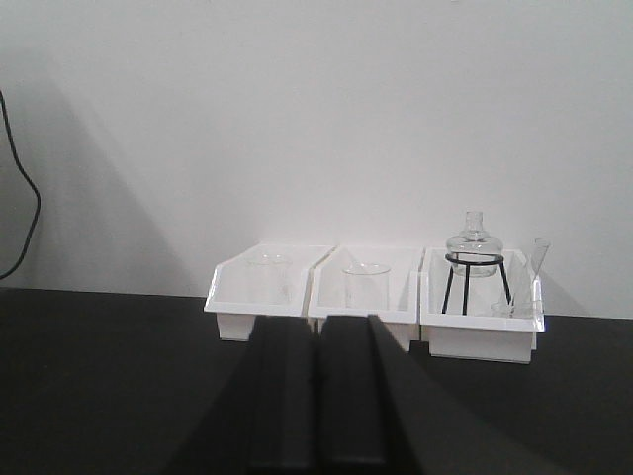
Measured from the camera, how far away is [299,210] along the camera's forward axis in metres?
0.922

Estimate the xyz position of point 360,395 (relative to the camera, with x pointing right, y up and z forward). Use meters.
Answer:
(0.008, -0.031, 0.087)

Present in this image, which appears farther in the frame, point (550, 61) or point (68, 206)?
point (68, 206)

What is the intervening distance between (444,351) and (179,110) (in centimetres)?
65.5

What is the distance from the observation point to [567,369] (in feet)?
2.047

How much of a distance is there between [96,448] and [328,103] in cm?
63.4

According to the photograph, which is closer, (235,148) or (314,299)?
(314,299)

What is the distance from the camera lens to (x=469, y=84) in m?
0.817

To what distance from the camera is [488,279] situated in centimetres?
70.9

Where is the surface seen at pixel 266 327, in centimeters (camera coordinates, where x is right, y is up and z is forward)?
(-1.1, -2.4, 11.0)

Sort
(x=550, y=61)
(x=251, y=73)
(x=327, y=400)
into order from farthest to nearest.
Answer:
(x=251, y=73) > (x=550, y=61) > (x=327, y=400)

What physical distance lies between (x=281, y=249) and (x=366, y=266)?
0.551 feet

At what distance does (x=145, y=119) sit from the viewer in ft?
3.190

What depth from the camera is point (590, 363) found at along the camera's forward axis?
63.8 centimetres

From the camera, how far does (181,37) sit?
92.8cm

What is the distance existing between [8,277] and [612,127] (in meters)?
1.242

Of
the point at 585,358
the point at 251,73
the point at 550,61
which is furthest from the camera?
the point at 251,73

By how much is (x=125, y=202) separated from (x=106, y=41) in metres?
0.320

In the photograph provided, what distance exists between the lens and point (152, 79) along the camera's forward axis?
956 mm

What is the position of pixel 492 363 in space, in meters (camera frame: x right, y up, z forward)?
(0.233, -0.189, 0.648)

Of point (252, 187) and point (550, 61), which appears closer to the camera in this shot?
point (550, 61)

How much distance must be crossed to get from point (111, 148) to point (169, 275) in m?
0.285

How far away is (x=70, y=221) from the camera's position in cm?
105.0
